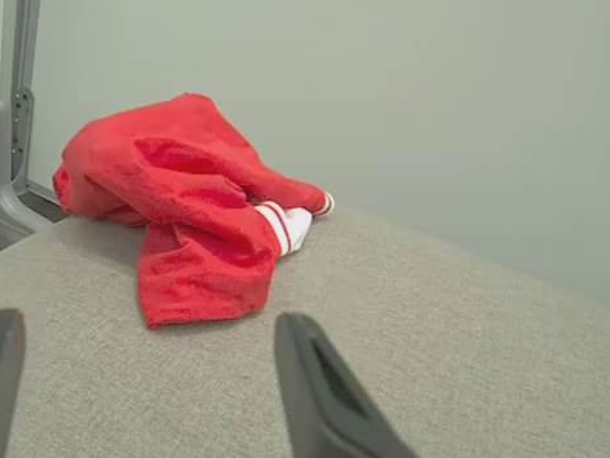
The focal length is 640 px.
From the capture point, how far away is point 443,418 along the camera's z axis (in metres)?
0.326

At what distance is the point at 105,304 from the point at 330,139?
1.923 feet

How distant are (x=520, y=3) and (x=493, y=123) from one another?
12.7cm

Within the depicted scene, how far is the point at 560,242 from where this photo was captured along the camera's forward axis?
2.743ft

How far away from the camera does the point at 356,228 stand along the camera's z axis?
0.521 meters

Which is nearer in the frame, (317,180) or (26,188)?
(317,180)

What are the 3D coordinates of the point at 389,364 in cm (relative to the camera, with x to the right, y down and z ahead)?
(4.4, 7.2, 35.2)

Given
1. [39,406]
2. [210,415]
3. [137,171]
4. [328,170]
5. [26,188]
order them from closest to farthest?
1. [39,406]
2. [210,415]
3. [137,171]
4. [328,170]
5. [26,188]

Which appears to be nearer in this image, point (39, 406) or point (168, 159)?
point (39, 406)

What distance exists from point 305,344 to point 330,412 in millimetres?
15

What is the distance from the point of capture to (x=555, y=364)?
0.405 meters

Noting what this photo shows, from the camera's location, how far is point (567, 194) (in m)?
0.816

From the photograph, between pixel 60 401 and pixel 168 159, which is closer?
pixel 60 401

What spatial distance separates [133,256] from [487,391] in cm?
21.0

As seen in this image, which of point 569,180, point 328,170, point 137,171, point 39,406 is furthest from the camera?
point 328,170

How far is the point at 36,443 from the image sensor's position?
0.238 meters

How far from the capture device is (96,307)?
0.326 metres

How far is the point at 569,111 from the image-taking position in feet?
2.598

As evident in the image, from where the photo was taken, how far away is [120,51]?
93.0 centimetres

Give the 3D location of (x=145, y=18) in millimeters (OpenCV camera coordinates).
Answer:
(-223, -301, 903)

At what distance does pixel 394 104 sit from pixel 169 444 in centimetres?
64.9

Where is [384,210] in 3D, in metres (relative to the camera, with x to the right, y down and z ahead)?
(0.098, -0.023, 0.881)

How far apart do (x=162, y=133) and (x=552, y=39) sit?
51.6cm
